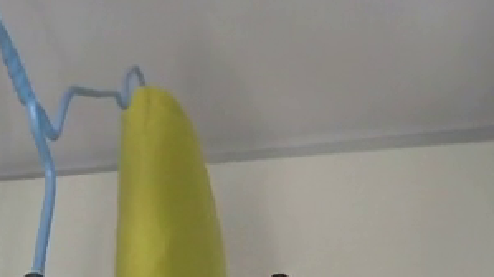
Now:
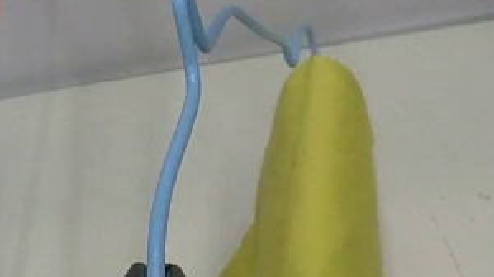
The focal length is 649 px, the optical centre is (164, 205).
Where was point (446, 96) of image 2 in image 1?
[373, 227]
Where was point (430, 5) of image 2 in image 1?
[371, 123]
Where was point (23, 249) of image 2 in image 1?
out of view
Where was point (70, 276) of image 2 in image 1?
out of view
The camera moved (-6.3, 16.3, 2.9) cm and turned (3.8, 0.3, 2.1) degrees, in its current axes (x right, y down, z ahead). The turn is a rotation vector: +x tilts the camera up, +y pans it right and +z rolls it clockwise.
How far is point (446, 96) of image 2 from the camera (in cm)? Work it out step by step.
In image 1: (373, 227)
Lens distortion: small
With the camera's turn undone = (373, 227) rotated by (-3.8, -0.3, -2.1) degrees = (372, 263)
Disparity in y = 263 − 96 = 167 px
Pixels from centre = 263 − 205 = 58 px
Depth = (focal length × move down − pixels from centre × move ahead) ÷ disparity = (649 × 16.3 − 58 × 2.9) ÷ 167 = (10578.7 − 168.2) ÷ 167 = 10410.5 ÷ 167 = 62.3 cm
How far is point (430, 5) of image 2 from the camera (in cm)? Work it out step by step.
In image 1: (371, 123)
Lens distortion: small
With the camera's turn undone = (371, 123) rotated by (-3.8, -0.3, -2.1) degrees = (364, 159)
Disparity in y = 159 − 5 = 154 px
Pixels from centre = 159 − 205 = -46 px
Depth = (focal length × move down − pixels from centre × move ahead) ÷ disparity = (649 × 16.3 − (-46) × 2.9) ÷ 154 = (10578.7 − (-133.4)) ÷ 154 = 10712.1 ÷ 154 = 69.6 cm
